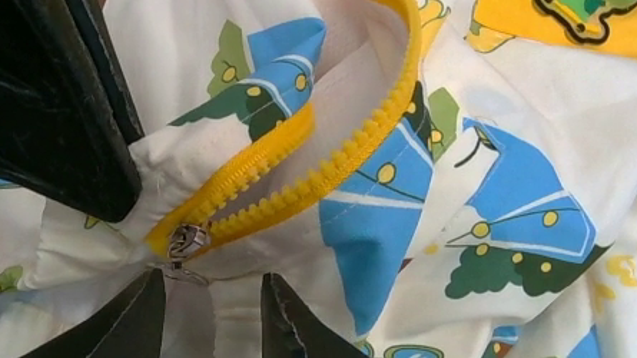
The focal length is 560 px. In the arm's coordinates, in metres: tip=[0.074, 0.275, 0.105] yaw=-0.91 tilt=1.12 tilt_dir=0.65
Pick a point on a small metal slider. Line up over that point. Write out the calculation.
Small metal slider: at (189, 241)
Spot straight below the gripper: (212, 293)
Offset right in the picture ~ -0.006 m
Offset up in the picture ~ 0.012 m
Picture right, in the arm's axes = (cos(yaw), sin(yaw)) = (cos(-0.91), sin(-0.91)) = (0.614, -0.790)
Picture up, in the arm's axes = (-sin(yaw), cos(yaw)) = (0.790, 0.614)
Move = offset right * picture right + offset up * picture up = -0.006 * (0.614, -0.790) + 0.012 * (0.790, 0.614) = (0.006, 0.012) m
New position = tip + move = (0.074, 0.275) + (0.006, 0.012) = (0.080, 0.287) m
Distance to move = sqrt(0.006**2 + 0.012**2) = 0.013 m
Already lined up (within 0.02 m)? 0.013 < 0.02, so yes
